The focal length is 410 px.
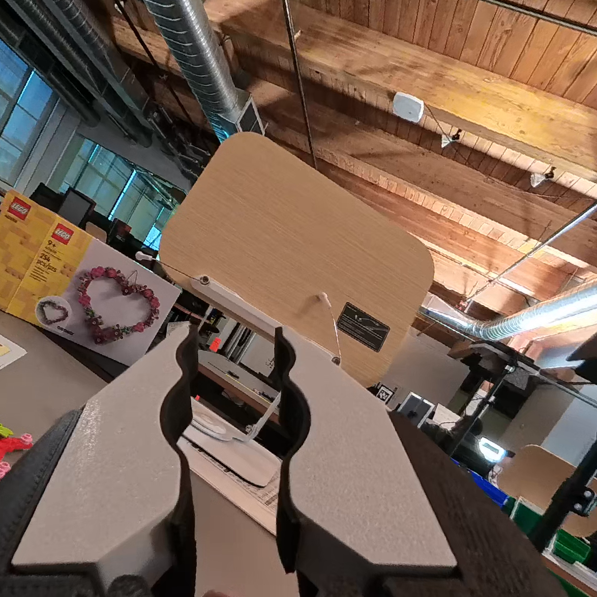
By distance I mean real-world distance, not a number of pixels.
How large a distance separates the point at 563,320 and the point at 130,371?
17.664ft

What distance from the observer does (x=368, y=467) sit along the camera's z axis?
78 mm

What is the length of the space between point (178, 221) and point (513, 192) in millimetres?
4739

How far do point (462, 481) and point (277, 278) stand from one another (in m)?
0.471

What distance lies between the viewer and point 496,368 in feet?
5.560

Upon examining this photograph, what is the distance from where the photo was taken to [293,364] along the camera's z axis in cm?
11.2

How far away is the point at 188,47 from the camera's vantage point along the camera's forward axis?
3.728 metres

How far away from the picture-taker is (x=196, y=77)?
4.126 m

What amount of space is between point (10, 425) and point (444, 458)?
297 mm

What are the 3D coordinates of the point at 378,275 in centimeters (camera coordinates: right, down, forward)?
(10.2, -2.4, 59.2)

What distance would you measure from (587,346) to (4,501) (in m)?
0.610

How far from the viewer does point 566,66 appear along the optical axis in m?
3.281

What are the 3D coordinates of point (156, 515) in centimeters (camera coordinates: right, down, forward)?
(-2.4, 3.7, 6.2)

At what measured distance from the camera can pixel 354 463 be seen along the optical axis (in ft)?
0.259

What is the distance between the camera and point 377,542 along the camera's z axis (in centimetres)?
6.3

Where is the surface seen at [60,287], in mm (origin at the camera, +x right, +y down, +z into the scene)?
(-312, -13, 504)

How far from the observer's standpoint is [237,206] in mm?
551
